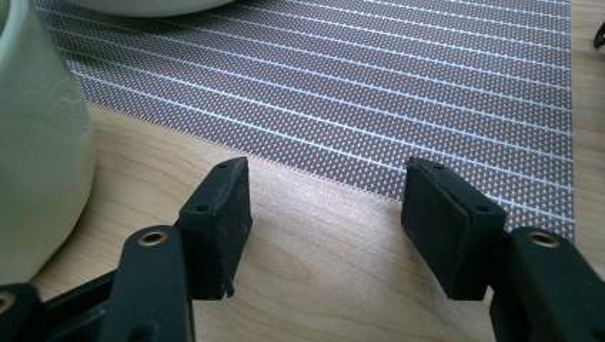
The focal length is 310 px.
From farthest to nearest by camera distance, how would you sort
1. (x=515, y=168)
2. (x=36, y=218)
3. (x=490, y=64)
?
(x=490, y=64), (x=515, y=168), (x=36, y=218)

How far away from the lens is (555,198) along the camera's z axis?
0.354 feet

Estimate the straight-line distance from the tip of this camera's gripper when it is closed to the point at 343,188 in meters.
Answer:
0.007

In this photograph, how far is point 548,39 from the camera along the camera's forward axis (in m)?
0.148

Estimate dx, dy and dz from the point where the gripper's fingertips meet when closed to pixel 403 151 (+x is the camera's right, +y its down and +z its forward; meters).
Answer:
(0.031, -0.014, 0.009)

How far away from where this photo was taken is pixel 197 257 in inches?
2.76

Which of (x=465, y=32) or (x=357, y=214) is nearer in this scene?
(x=357, y=214)

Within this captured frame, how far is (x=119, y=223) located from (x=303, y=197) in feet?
0.224

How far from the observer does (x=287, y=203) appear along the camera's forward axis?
114 millimetres

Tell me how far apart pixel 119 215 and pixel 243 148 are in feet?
0.172

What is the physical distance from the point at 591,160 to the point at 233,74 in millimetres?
151

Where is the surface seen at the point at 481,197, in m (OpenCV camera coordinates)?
(0.042, 0.006, 0.071)

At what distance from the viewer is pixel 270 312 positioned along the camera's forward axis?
95 mm

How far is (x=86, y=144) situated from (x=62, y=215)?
0.079ft

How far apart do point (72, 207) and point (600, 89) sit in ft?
0.686

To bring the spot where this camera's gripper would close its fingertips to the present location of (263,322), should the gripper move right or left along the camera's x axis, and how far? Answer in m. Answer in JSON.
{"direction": "left", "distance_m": 0.020}

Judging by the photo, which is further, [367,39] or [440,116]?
[367,39]

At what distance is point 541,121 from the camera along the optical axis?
0.124 metres

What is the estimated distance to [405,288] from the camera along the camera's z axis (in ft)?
0.317

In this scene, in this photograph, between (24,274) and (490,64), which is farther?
(490,64)

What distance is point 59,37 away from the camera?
0.567ft

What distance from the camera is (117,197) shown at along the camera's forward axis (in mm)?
119

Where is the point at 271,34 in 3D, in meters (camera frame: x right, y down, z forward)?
(-0.015, -0.072, 0.162)

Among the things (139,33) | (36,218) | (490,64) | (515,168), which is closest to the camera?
(36,218)

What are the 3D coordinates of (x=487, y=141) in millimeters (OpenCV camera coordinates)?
(73, -12, 121)

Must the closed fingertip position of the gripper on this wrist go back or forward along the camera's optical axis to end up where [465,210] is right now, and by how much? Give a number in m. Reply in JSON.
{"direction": "back", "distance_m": 0.045}

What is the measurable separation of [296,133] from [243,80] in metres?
0.041
